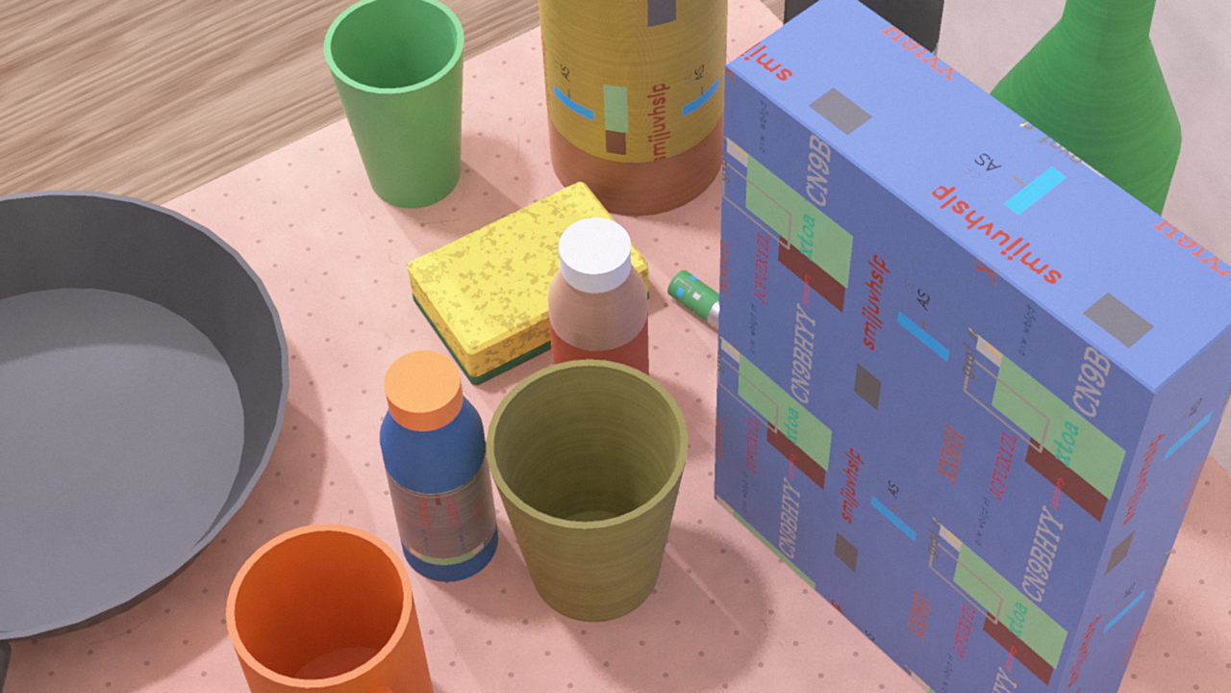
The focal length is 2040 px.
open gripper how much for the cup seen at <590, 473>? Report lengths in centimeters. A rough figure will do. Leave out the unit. 7
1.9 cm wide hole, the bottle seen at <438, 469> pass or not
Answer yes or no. No.
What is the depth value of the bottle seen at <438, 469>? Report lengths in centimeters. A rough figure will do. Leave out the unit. 82
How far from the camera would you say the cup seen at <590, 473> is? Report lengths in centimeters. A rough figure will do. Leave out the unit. 88
